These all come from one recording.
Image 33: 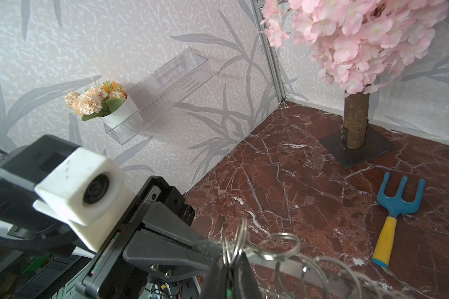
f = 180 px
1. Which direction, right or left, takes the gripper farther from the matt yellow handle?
Left
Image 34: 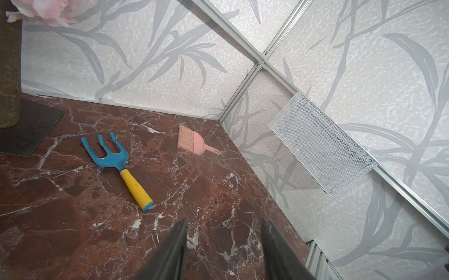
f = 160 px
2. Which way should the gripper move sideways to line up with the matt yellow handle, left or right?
Left
